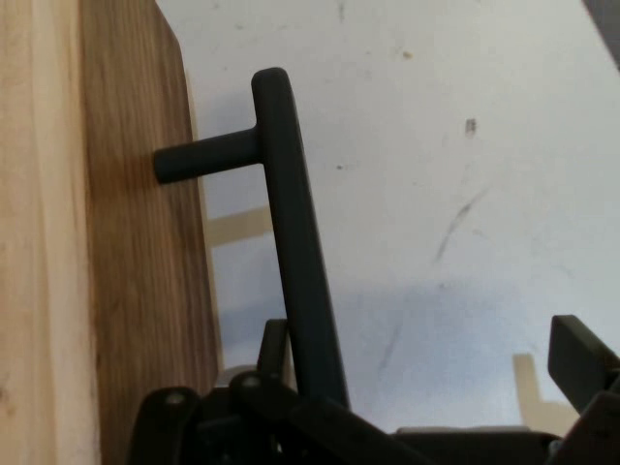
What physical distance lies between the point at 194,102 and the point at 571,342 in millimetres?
223

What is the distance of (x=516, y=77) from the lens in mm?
278

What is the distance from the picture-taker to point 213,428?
0.395 feet

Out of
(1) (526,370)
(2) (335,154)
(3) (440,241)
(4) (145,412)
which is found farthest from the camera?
(2) (335,154)

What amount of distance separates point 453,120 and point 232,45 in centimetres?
12.5

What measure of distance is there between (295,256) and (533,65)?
0.168m

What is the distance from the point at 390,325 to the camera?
0.820ft

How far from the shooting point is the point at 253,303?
26.5cm

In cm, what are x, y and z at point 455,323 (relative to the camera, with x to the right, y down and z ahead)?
(6.1, 3.8, 24.5)

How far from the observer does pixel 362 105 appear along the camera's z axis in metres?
0.288

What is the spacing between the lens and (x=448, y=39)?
29.1 cm

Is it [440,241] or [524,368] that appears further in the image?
[440,241]

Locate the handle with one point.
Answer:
[290, 204]

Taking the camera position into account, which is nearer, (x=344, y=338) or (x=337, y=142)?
(x=344, y=338)

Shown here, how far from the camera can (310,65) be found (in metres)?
0.302

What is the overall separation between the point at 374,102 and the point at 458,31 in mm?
55

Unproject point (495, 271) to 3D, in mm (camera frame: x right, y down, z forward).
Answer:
(78, 17, 249)

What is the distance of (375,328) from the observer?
25.1cm
